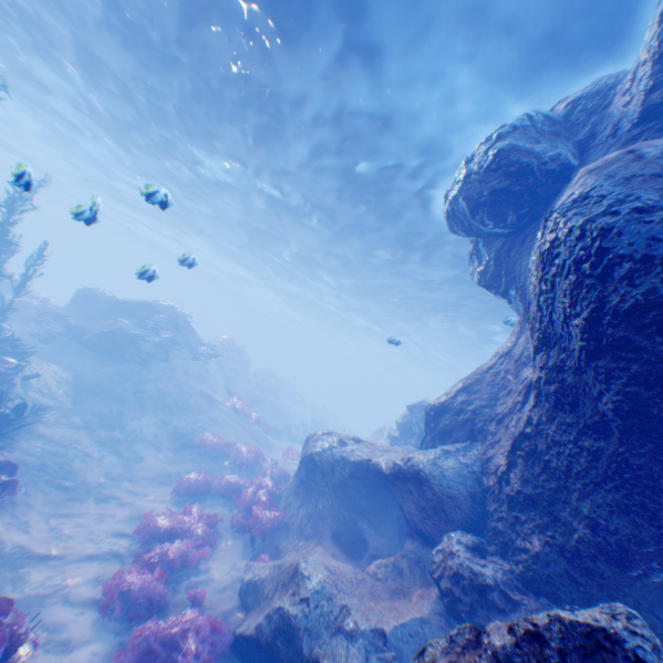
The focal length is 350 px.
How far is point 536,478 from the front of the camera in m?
5.39

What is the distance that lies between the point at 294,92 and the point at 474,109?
5.98 meters

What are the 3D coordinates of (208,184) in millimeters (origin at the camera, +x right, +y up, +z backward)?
(-7975, 9562, -22542)

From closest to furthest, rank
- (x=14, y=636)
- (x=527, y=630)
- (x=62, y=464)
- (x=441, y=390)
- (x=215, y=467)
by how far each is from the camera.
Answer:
(x=527, y=630), (x=14, y=636), (x=62, y=464), (x=215, y=467), (x=441, y=390)

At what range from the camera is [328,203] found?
18.3 m

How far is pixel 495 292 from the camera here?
8376 millimetres

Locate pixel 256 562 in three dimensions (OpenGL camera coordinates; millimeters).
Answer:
(-1806, -5507, -8556)

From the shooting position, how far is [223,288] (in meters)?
67.6

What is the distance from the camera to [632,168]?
4.39 m

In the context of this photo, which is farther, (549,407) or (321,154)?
(321,154)

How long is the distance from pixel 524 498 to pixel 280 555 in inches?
256

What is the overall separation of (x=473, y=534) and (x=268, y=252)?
28.6 meters

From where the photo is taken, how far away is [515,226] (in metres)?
7.63

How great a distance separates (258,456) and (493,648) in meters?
13.8

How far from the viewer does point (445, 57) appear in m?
8.74

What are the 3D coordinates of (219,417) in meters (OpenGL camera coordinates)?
(-5.76, -4.41, -18.20)

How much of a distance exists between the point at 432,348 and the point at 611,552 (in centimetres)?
3684

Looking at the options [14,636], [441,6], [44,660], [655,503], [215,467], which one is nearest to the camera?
[655,503]

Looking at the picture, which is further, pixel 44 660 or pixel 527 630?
pixel 44 660

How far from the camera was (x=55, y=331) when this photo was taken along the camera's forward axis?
732 inches

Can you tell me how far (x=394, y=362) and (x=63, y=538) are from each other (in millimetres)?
58522

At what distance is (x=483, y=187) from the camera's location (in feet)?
23.7

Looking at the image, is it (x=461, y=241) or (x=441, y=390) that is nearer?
(x=461, y=241)
